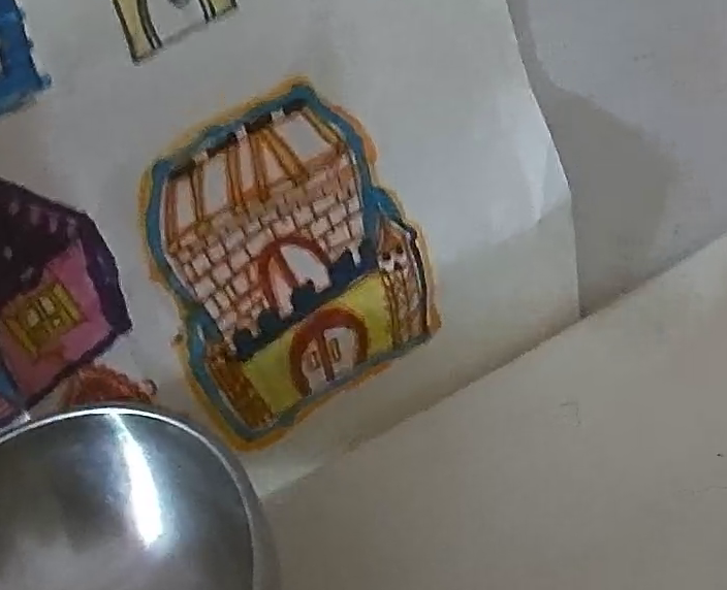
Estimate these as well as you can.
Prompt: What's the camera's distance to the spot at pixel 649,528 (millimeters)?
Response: approximately 198 mm

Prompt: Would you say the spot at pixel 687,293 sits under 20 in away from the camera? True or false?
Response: true

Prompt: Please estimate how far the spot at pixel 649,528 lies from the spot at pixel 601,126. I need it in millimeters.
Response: approximately 148 mm

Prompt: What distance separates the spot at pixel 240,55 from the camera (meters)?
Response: approximately 0.214 m

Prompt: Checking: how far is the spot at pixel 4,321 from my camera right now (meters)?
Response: approximately 0.206 m

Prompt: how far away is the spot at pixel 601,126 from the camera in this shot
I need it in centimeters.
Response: approximately 27.4 cm

